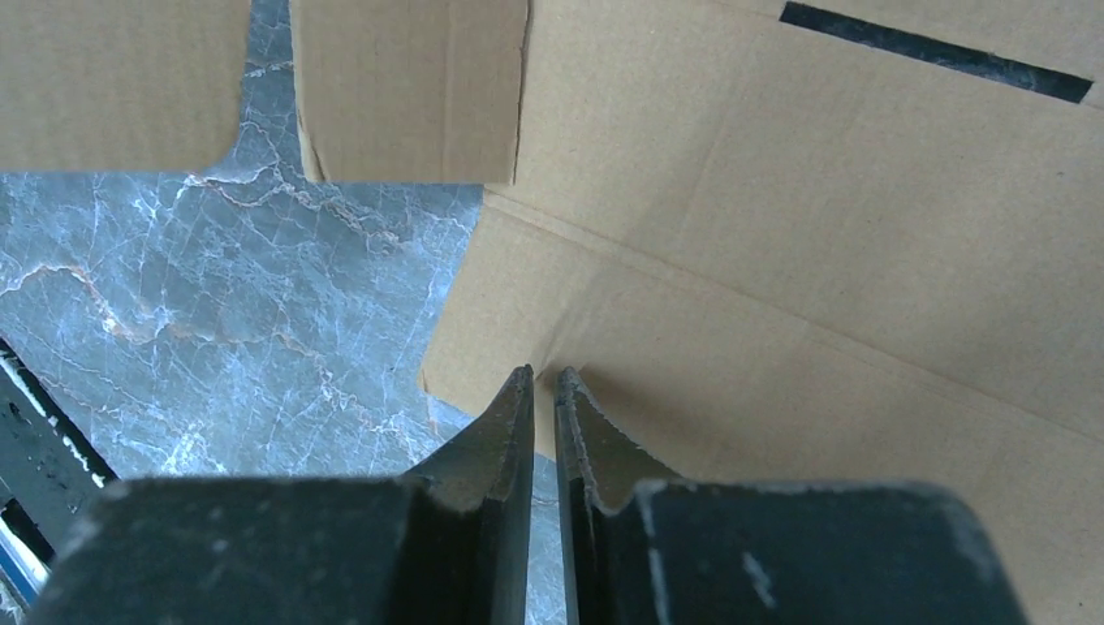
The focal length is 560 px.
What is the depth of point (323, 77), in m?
0.124
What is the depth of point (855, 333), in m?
0.132
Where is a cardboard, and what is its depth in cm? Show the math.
Pixel: (408, 65)
Endpoints: (297, 91), (520, 91)
Span in pixels = 520 - 297 = 223 px
Physical span ≈ 5.6 cm
Depth = focal length × physical span / span in pixels = 560 × 5.6 / 223 = 14.1 cm
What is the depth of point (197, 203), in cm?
19.6
